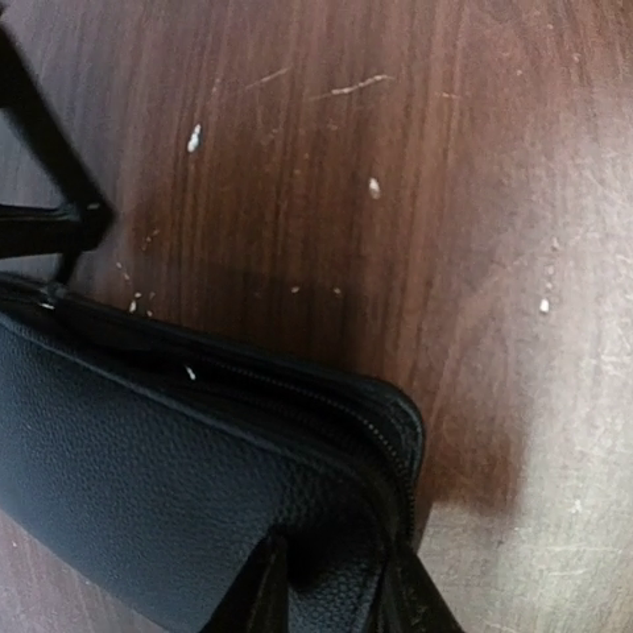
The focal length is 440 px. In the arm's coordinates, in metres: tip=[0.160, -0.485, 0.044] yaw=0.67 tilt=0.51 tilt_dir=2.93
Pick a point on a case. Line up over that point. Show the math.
Case: at (132, 475)
Where the gripper would land: (332, 560)
Error right in the image ≈ -0.047 m
Error up in the image ≈ 0.018 m
Image right, in the arm's axes = (cos(yaw), sin(yaw)) = (cos(0.67), sin(0.67)) = (0.784, 0.621)
Image up, in the arm's axes = (-sin(yaw), cos(yaw)) = (-0.621, 0.784)
Move = error right × image right + error up × image up = -0.047 × (0.784, 0.621) + 0.018 × (-0.621, 0.784) = (-0.048, -0.015) m
Goal = tip + move = (0.160, -0.485) + (-0.048, -0.015) = (0.112, -0.500) m
Distance to move = √((-0.048)² + (-0.015)²) = 0.050 m
Lined up before the move (within 0.02 m)? 0.050 ≥ 0.02, so no
